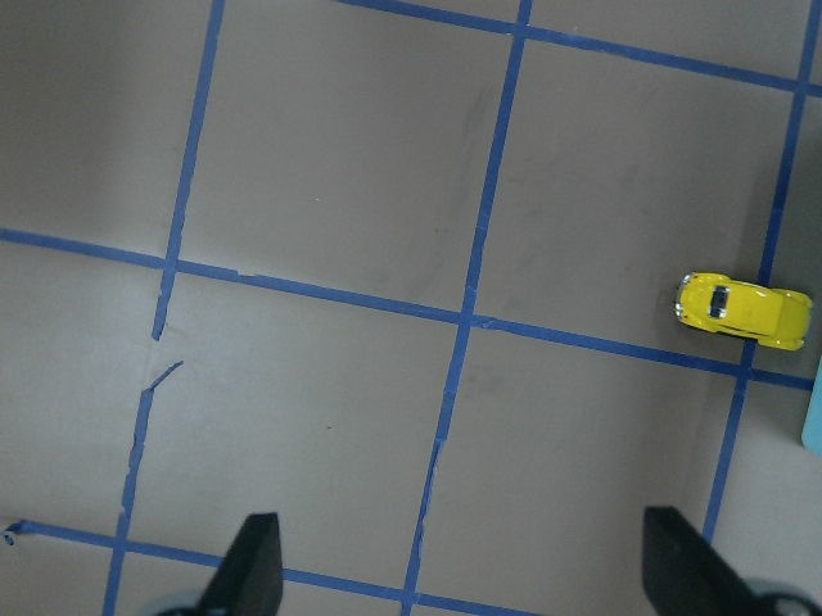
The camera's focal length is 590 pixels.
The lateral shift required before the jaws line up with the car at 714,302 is 22cm right.
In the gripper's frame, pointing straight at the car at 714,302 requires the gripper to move up.
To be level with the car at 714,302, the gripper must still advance 31cm.
